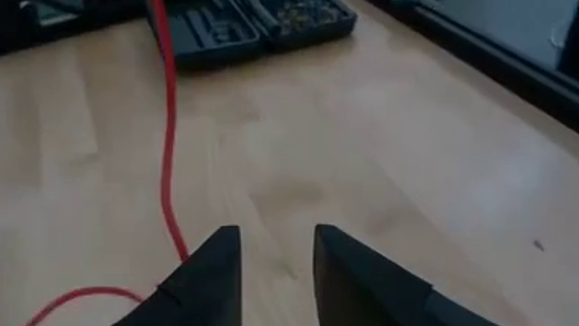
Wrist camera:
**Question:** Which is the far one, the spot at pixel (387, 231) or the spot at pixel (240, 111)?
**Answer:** The spot at pixel (240, 111)

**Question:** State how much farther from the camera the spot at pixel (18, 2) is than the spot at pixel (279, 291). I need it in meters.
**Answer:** 0.221 m

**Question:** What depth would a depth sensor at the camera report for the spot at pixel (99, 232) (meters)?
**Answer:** 0.295 m

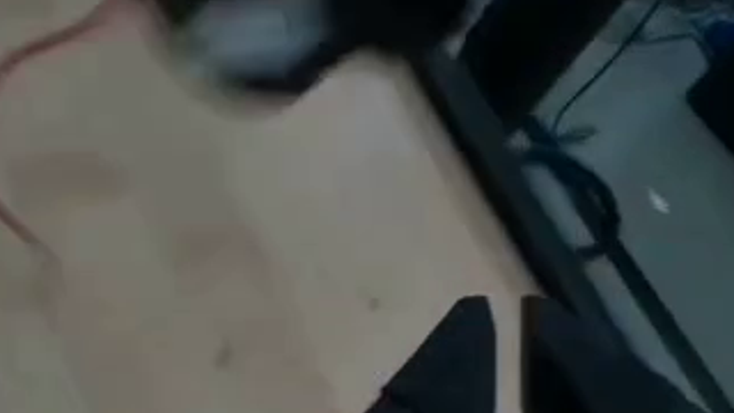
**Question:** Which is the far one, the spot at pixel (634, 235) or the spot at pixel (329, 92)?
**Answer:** The spot at pixel (634, 235)

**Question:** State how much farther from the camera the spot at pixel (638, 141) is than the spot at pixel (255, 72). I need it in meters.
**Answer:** 1.693 m

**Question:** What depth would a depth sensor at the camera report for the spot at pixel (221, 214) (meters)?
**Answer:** 0.329 m

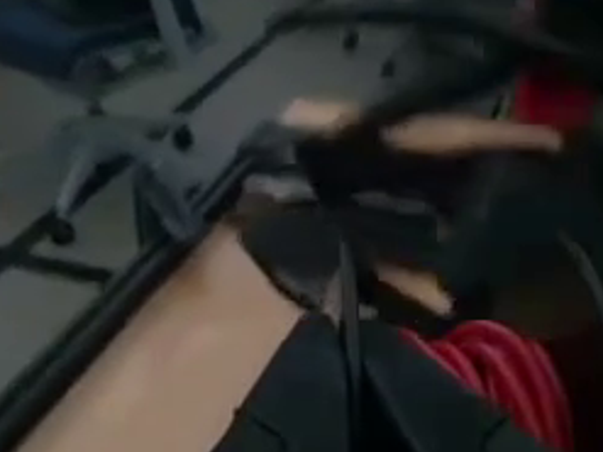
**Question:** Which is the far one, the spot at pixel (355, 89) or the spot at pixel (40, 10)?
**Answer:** The spot at pixel (355, 89)

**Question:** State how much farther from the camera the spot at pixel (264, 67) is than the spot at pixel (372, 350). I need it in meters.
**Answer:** 3.018 m

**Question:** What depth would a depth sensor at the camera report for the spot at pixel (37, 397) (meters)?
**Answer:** 0.410 m

